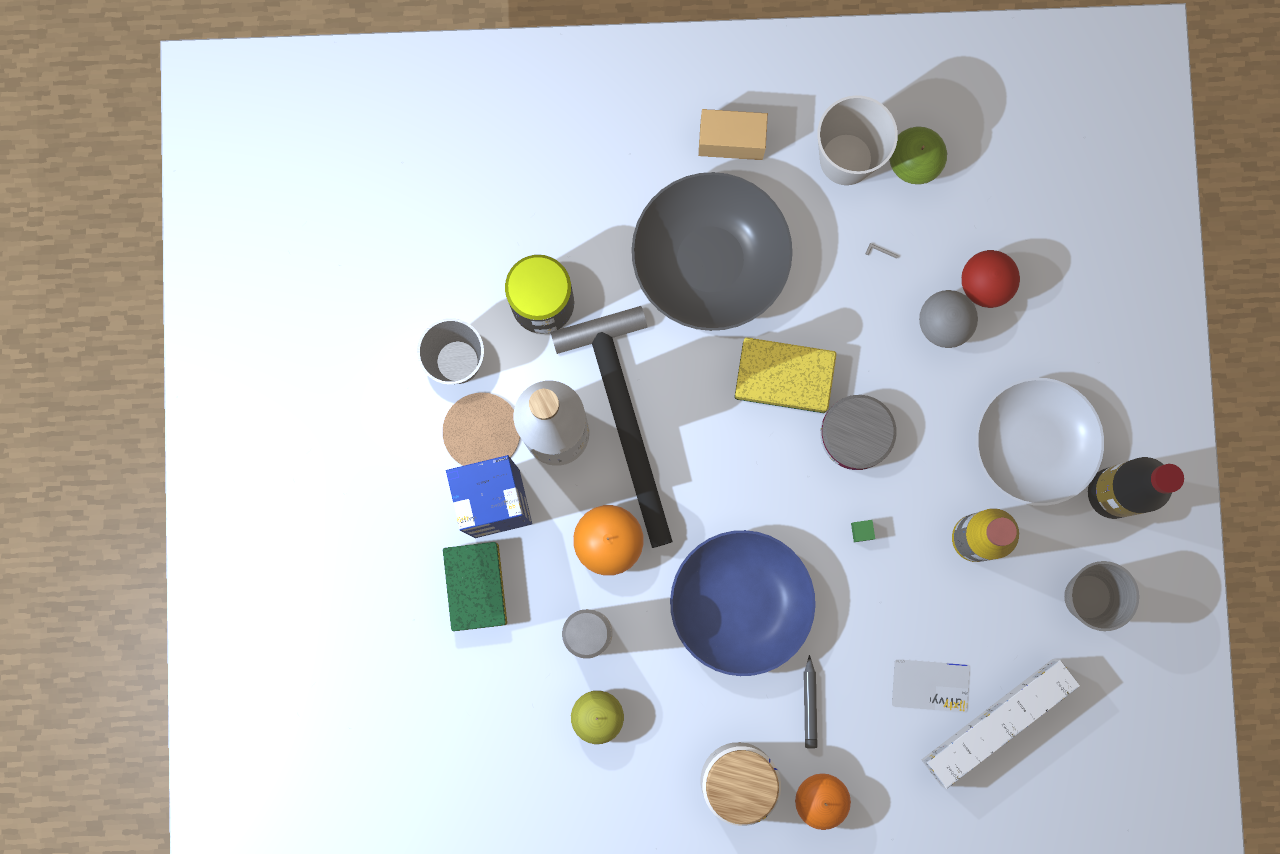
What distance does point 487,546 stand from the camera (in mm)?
2129

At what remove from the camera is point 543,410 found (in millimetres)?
1877

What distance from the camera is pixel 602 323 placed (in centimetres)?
216.4

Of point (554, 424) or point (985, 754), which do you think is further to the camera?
point (985, 754)

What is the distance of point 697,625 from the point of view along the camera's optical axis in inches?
84.37

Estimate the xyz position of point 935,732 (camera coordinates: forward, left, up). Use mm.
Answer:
(2142, -338, -349)

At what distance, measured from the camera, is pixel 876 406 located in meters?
2.145

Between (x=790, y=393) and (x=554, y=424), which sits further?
(x=790, y=393)

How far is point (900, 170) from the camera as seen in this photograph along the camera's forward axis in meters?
2.164

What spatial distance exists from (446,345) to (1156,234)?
84.3 cm

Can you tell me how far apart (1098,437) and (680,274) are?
1.698ft

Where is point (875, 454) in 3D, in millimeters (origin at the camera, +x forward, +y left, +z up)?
(2139, -269, -31)

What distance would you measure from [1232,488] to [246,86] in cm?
174.2

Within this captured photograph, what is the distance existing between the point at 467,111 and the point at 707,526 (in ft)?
1.858

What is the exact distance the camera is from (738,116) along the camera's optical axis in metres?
2.157

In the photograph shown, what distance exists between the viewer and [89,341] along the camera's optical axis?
3.089 m

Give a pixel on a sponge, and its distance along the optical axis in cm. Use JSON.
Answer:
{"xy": [785, 375], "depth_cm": 215.4}
